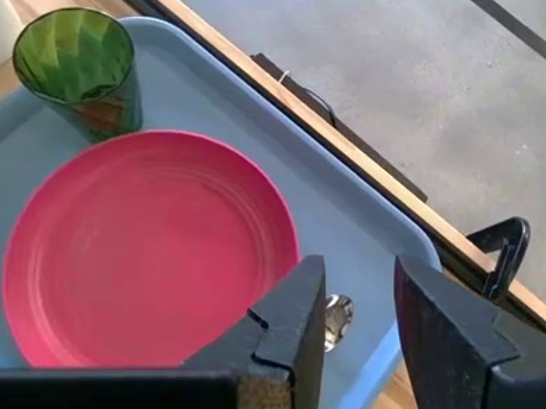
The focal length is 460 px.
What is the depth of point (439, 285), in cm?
8.7
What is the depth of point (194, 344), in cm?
41.1
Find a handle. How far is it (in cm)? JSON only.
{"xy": [503, 238], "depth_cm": 49.3}
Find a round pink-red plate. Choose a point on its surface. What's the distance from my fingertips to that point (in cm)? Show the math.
Where the fingertips would meet: pixel (363, 272), depth ≈ 10.9 cm
Round pink-red plate: pixel (152, 243), depth ≈ 43.2 cm
Ahead = object depth - fingertip depth = 43.2 - 10.9 = 32.3 cm
Right of the fingertips ≈ -16.8 cm
Down from the fingertips ≈ 2.8 cm
Straight-line distance = sqrt(ahead^2 + right^2 + down^2) = sqrt(32.3^2 + (-16.8)^2 + 2.8^2) = 36.5 cm
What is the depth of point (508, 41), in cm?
169.8
